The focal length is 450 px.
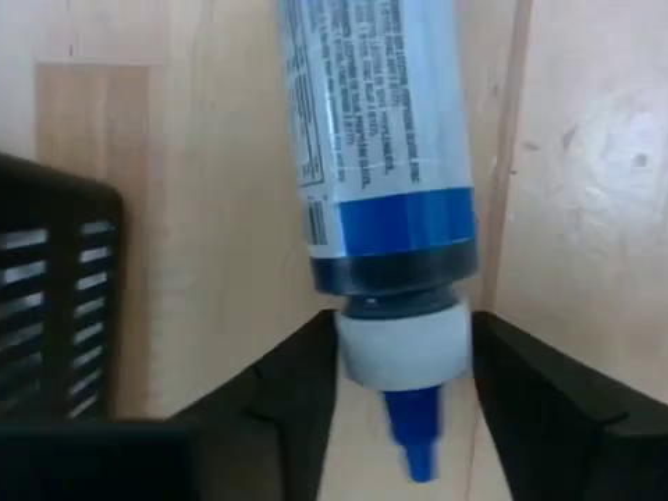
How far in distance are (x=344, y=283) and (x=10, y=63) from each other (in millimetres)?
126

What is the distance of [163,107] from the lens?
12.6 cm

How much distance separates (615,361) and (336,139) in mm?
82

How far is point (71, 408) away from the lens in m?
0.115

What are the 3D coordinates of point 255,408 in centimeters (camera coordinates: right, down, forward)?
(-1.1, 2.2, 6.3)

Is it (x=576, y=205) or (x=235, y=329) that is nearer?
(x=576, y=205)

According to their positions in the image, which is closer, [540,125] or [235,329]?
[540,125]

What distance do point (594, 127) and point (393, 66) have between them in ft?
0.166

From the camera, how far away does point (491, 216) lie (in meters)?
0.105

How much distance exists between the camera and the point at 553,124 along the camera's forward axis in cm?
9.9

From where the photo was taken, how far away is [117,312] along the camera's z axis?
135 millimetres

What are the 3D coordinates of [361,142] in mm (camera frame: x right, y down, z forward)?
(5, -19, 81)

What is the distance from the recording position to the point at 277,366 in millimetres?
76

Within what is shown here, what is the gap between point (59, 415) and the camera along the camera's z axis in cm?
11.1

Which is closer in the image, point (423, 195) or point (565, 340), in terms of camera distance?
point (423, 195)

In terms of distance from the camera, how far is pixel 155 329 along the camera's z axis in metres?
0.136

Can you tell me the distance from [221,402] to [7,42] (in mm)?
137

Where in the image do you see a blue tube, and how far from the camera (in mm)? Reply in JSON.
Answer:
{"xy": [379, 166], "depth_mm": 81}
